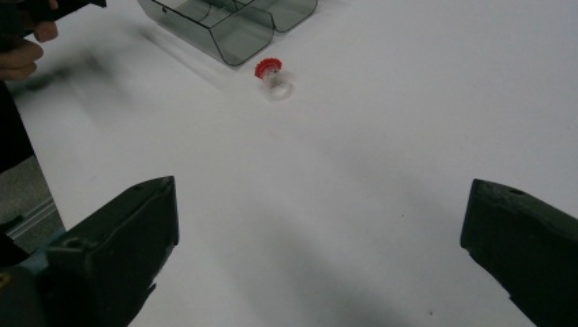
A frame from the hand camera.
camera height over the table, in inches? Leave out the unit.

6.1

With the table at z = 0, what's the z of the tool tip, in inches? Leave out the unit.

2.3

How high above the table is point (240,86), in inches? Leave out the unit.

0.0

